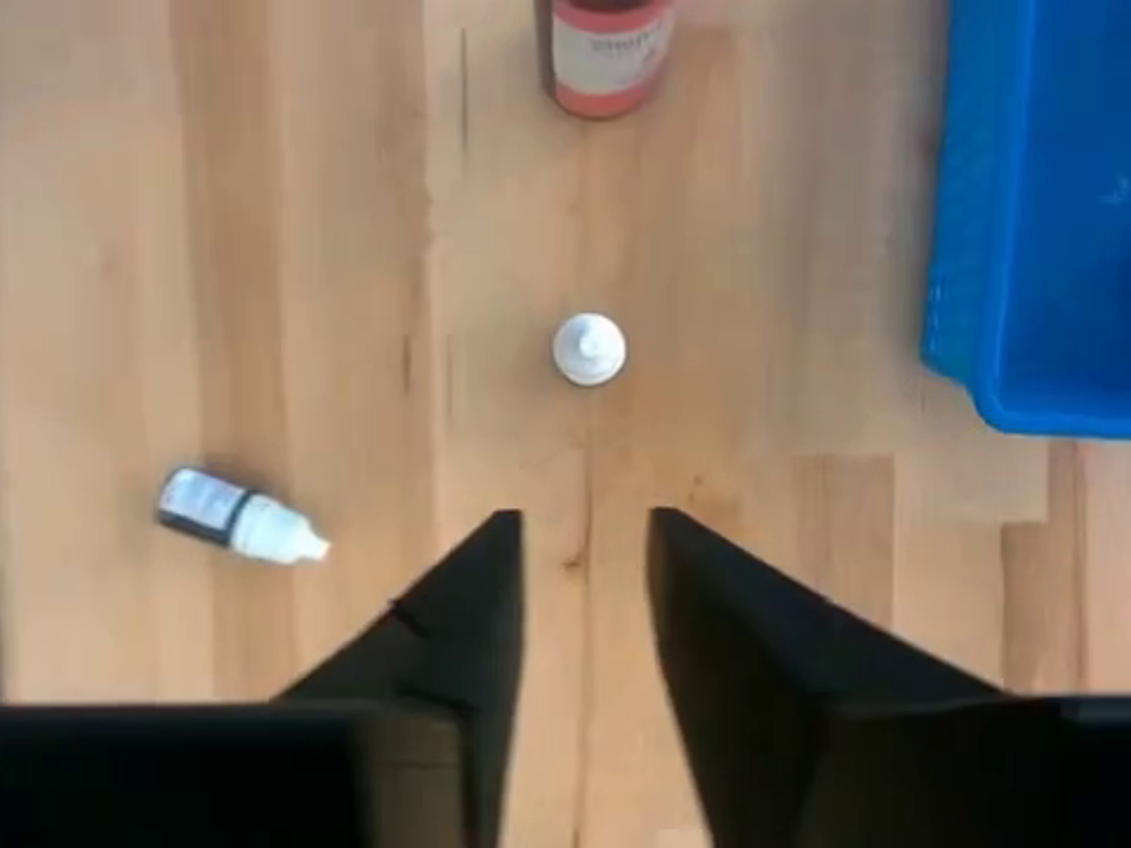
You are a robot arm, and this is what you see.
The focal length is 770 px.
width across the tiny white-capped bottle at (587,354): 2.1 cm
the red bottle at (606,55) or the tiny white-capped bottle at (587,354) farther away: The tiny white-capped bottle
